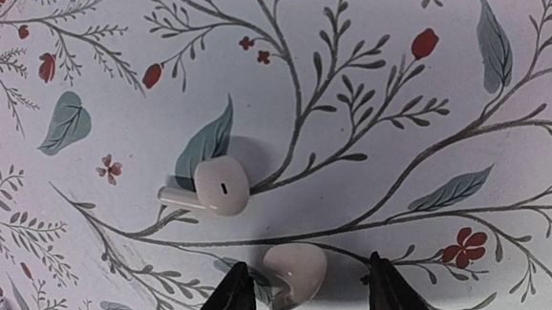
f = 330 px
To face the white earbud at (x=298, y=262) head-on, the hand should translate 0.4 cm to the left and 0.3 cm up.
From the viewpoint of this photo, the white earbud at (x=298, y=262) is 9.5 cm away.
